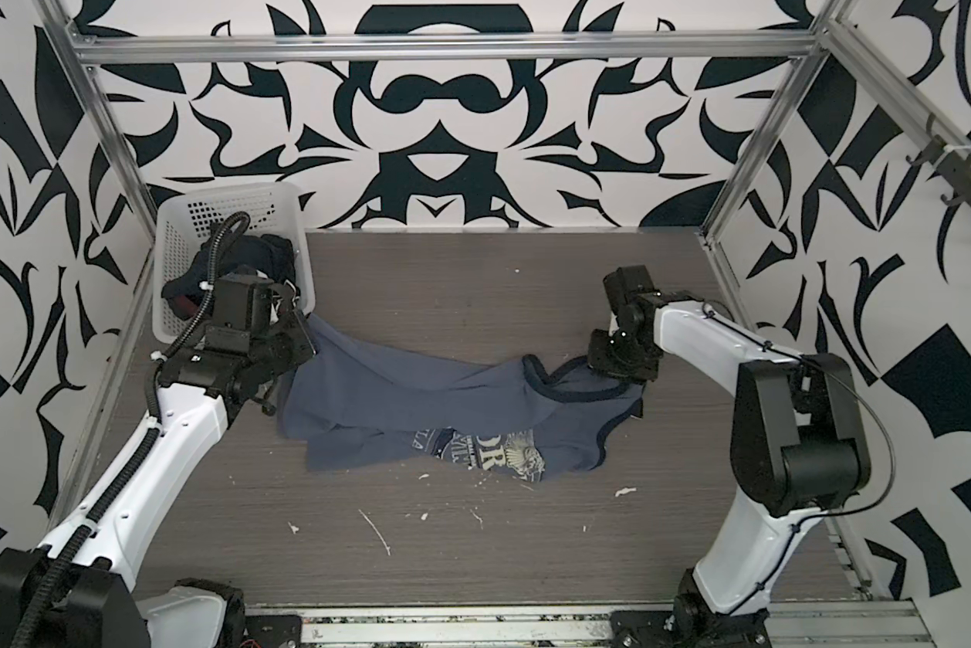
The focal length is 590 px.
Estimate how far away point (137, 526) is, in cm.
45.6
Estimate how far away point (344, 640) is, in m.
0.767
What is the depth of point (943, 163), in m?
0.705
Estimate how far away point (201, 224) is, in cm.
118.1
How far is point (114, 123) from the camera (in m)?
1.064
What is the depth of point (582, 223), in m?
1.273
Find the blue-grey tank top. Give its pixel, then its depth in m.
(347, 400), 0.900 m
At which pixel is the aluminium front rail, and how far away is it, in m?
(880, 647), 0.766 m
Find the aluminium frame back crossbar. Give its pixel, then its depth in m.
(82, 50), 0.945 m
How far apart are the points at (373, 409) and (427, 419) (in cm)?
8.5
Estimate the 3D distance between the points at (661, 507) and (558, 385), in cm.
23.2
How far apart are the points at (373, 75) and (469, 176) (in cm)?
28.0
